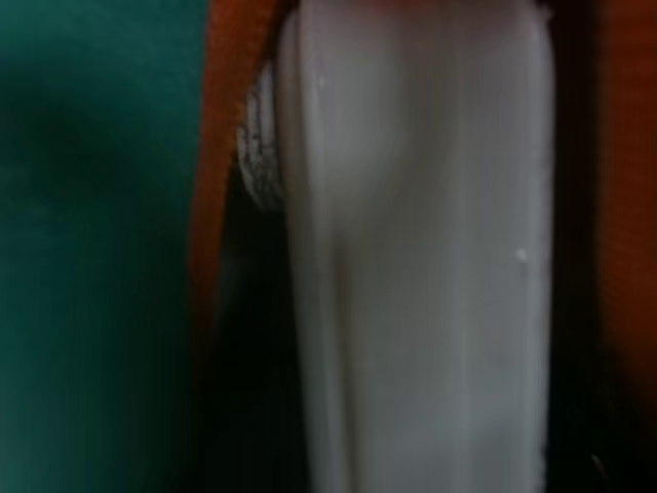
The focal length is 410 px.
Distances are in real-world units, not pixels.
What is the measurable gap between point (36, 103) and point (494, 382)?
0.071 meters

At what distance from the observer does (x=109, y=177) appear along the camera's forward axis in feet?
0.190

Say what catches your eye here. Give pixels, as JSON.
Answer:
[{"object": "white box", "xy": [417, 257]}]

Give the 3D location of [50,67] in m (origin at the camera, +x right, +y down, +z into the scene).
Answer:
(-0.036, -0.024, 0.052)

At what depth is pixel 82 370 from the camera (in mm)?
59

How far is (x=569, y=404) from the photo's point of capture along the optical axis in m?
0.063

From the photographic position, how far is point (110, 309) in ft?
0.195

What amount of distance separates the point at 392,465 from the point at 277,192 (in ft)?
0.138

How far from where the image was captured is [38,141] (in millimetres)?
52

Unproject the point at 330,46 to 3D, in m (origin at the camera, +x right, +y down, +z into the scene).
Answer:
(0.000, -0.024, 0.048)

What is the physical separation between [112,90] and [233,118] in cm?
1.8

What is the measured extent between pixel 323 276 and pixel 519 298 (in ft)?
0.085

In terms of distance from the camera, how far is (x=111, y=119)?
0.059 meters

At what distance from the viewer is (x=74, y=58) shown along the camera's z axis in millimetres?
52

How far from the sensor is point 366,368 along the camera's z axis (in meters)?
0.054
